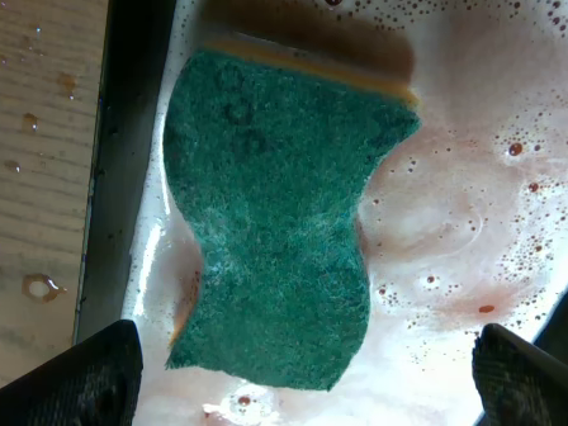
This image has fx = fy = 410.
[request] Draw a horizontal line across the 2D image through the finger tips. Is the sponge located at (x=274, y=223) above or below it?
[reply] In the 2D image, the sponge located at (x=274, y=223) is above the finger tips.
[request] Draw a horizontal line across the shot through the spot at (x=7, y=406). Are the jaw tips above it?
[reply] Yes.
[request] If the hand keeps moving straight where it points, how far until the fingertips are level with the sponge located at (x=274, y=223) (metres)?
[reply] 0.043 m or so.
